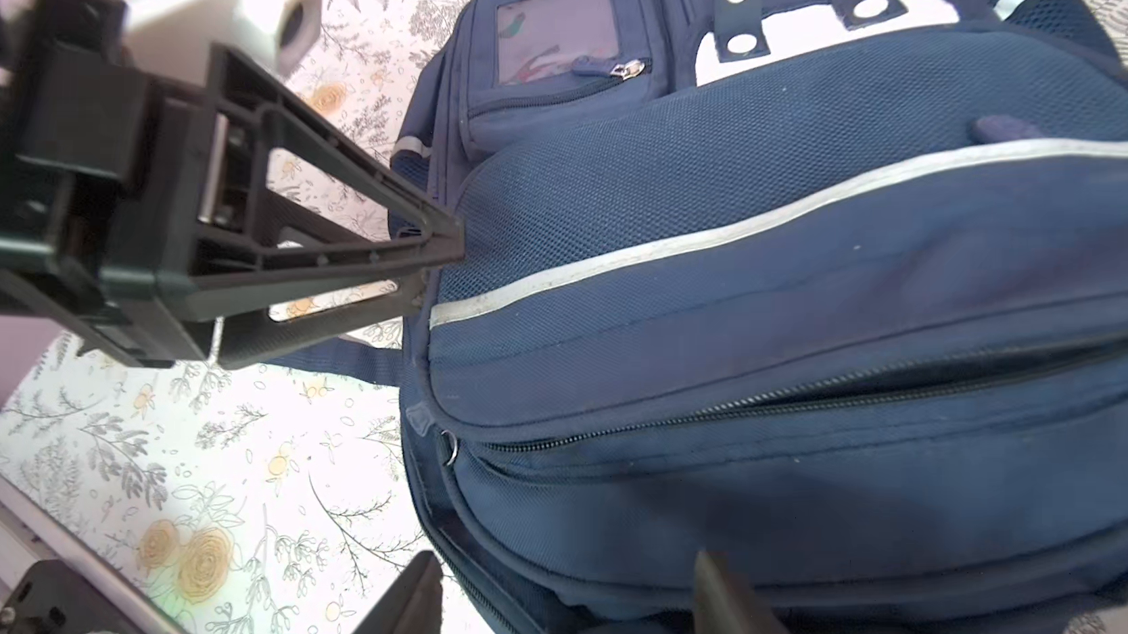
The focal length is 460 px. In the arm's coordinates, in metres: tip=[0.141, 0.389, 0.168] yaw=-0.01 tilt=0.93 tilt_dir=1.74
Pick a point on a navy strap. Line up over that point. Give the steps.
Navy strap: pixel (353, 358)
Going straight down, the gripper lands at: (607, 566)
Gap right in the image ≈ -0.178 m
Gap up in the image ≈ 0.113 m
Image right, in the arm's axes = (cos(yaw), sin(yaw)) = (cos(-0.01), sin(-0.01)) = (1.000, -0.010)
Image up, in the arm's axes = (-sin(yaw), cos(yaw)) = (0.010, 1.000)
Move = gap right · image right + gap up · image up = -0.178 · (1.000, -0.010) + 0.113 · (0.010, 1.000) = (-0.177, 0.115) m
Goal = tip + move = (0.141, 0.389) + (-0.177, 0.115) = (-0.036, 0.504) m
Length of the move = √((-0.177)² + 0.115²) = 0.211 m
Lined up already (within 0.02 m)? 0.211 ≥ 0.02, so no
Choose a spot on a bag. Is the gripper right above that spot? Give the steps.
Bag: pixel (821, 327)
Going straight down, the gripper lands at: (607, 566)
Gap right in the image ≈ 0.070 m
Gap up in the image ≈ 0.060 m
Image right, in the arm's axes = (cos(yaw), sin(yaw)) = (cos(-0.01), sin(-0.01)) = (1.000, -0.010)
Image up, in the arm's axes = (-sin(yaw), cos(yaw)) = (0.010, 1.000)
Move = gap right · image right + gap up · image up = 0.070 · (1.000, -0.010) + 0.060 · (0.010, 1.000) = (0.071, 0.059) m
Goal = tip + move = (0.141, 0.389) + (0.071, 0.059) = (0.212, 0.448) m
Length of the move = √(0.071² + 0.059²) = 0.092 m
Lined up (within 0.02 m)? 0.092 ≥ 0.02, so no
